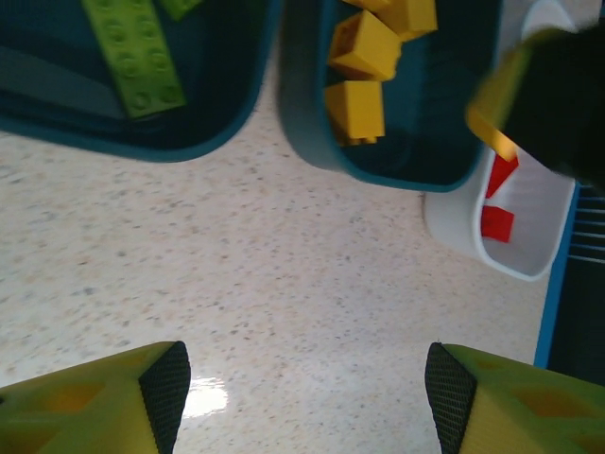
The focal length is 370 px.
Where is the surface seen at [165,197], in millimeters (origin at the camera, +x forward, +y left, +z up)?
(222, 83, 18)

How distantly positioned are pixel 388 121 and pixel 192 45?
16.9 centimetres

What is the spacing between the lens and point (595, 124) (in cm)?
13.2

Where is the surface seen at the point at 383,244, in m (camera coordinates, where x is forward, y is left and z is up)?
(0.330, -0.073, -0.016)

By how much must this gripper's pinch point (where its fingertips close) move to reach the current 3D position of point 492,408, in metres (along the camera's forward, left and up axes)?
(-0.031, -0.031, 0.003)

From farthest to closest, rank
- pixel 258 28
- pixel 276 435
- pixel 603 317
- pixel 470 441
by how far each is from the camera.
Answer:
pixel 603 317 > pixel 276 435 > pixel 258 28 > pixel 470 441

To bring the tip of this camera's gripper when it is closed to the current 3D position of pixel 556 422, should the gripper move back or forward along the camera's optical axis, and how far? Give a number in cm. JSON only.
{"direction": "back", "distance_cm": 3.7}

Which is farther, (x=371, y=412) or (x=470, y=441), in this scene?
(x=371, y=412)

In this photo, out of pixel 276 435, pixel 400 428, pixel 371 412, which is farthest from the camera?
pixel 400 428

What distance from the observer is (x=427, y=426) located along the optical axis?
401 mm

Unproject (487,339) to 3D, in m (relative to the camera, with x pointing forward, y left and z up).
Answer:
(0.450, -0.228, -0.139)

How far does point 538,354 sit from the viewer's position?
1.777 ft

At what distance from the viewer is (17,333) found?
0.619 feet

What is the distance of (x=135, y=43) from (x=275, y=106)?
95 millimetres

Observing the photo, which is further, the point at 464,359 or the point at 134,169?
the point at 134,169

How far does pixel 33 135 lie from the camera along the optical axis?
0.131 metres

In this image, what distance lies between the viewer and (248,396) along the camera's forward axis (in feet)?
0.887

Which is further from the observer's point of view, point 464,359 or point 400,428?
point 400,428

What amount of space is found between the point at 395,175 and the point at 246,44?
166mm

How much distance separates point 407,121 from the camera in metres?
0.321

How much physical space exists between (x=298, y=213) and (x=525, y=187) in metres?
0.297

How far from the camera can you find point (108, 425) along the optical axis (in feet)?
0.191

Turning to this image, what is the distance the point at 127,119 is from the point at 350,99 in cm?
13.9

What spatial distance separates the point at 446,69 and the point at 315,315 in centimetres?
22.9

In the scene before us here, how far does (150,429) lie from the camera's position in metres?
0.073

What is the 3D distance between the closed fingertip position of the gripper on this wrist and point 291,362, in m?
0.209

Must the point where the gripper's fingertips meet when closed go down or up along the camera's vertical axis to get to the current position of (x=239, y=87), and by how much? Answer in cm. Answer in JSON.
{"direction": "up", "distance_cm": 10.3}
